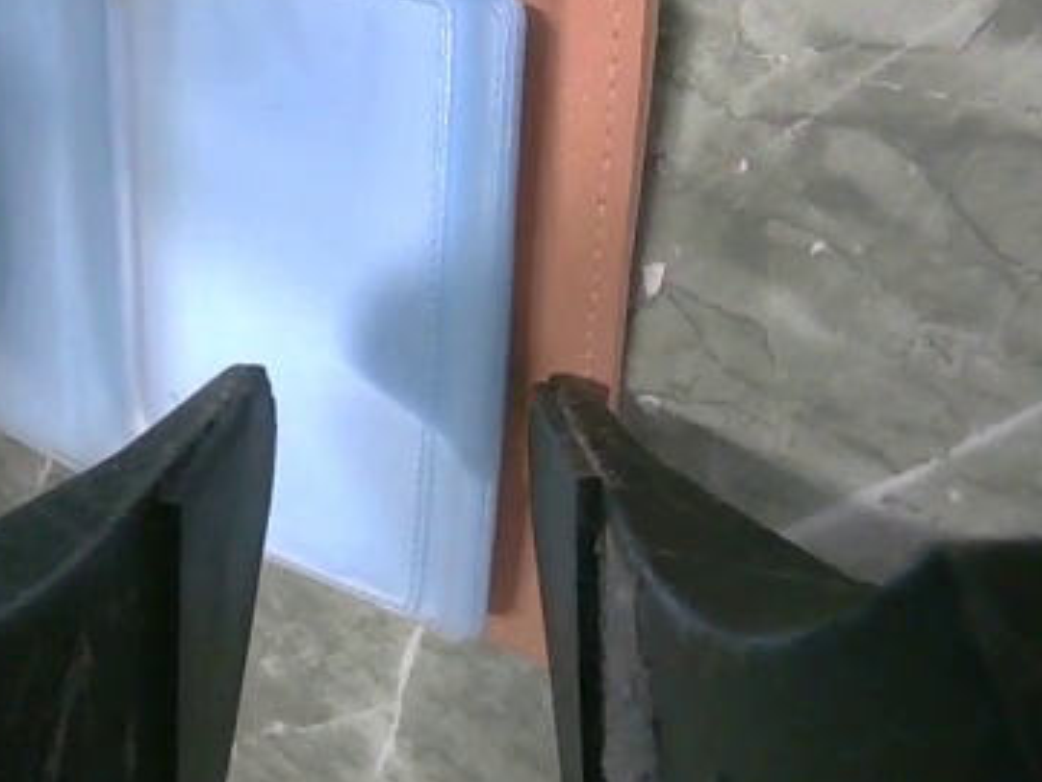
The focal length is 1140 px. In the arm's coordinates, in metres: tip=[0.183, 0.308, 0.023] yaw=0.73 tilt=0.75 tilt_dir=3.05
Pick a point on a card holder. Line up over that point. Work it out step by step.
Card holder: pixel (163, 160)
Spot straight below the gripper: (440, 367)
Error right in the picture ≈ -0.049 m
Error up in the picture ≈ 0.022 m
Picture right, in the arm's axes = (cos(yaw), sin(yaw)) = (cos(0.73), sin(0.73)) = (0.745, 0.667)
Picture up, in the arm's axes = (-sin(yaw), cos(yaw)) = (-0.667, 0.745)
Move = error right · picture right + error up · picture up = -0.049 · (0.745, 0.667) + 0.022 · (-0.667, 0.745) = (-0.051, -0.016) m
Target = tip + move = (0.183, 0.308) + (-0.051, -0.016) = (0.132, 0.292) m
Length of the move = √((-0.051)² + (-0.016)²) = 0.053 m
Lined up before the move (within 0.02 m)? 0.053 ≥ 0.02, so no
